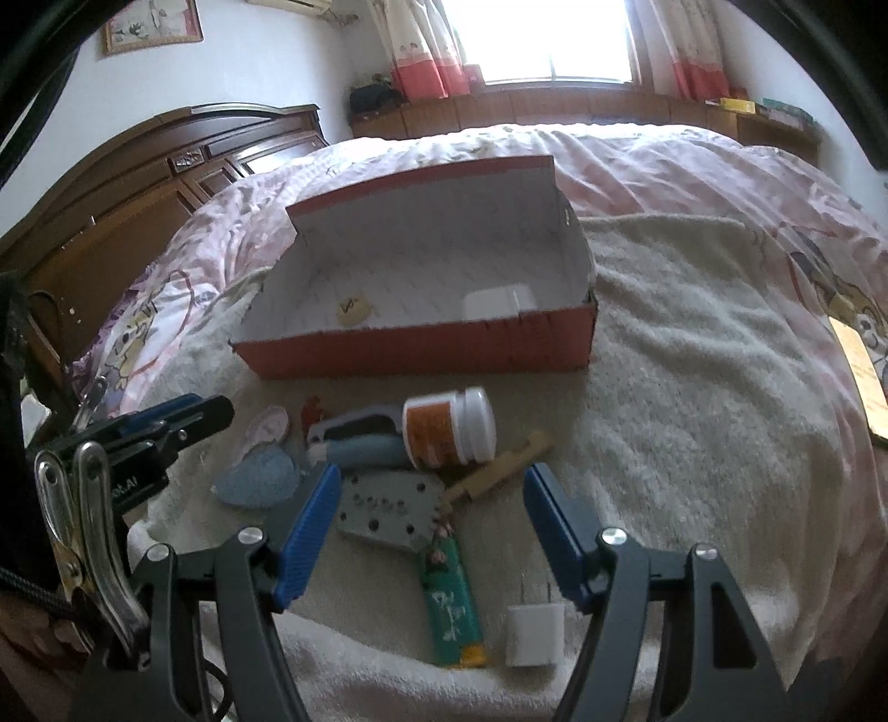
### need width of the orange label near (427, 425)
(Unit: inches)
1 inch.

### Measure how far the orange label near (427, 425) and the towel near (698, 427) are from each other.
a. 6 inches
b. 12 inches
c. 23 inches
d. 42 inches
a

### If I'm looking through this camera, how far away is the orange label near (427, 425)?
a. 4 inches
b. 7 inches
b

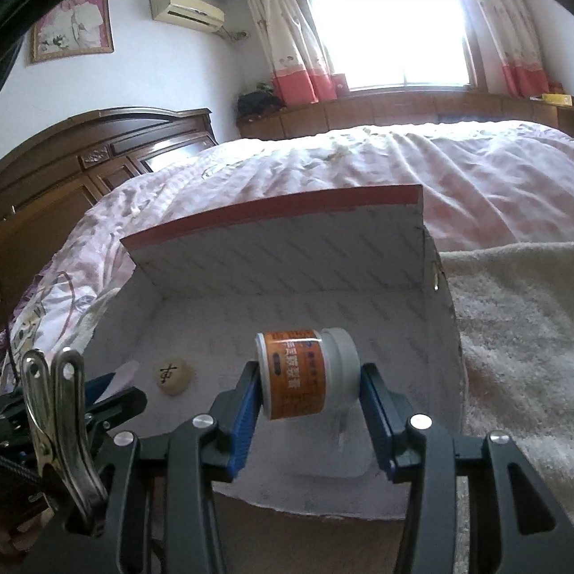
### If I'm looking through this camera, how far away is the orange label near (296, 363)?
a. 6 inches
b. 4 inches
b

